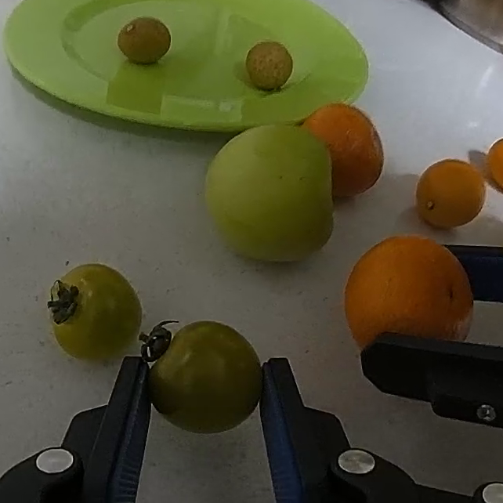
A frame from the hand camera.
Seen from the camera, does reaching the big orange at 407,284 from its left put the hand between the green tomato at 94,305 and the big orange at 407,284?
yes
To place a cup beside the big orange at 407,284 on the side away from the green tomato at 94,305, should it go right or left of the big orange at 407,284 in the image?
right
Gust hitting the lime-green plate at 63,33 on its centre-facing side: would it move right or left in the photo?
left
